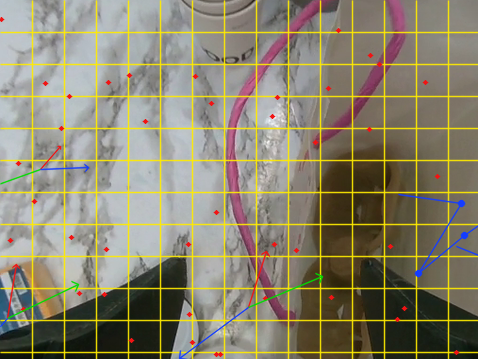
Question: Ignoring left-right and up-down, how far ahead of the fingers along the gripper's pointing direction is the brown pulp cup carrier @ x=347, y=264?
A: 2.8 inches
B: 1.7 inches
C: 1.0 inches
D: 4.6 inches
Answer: D

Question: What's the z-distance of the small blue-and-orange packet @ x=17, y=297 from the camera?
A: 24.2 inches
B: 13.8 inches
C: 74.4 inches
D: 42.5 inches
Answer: B

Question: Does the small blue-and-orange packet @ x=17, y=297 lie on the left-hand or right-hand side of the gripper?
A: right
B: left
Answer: B

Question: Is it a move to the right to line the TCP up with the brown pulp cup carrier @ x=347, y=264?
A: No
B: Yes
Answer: B

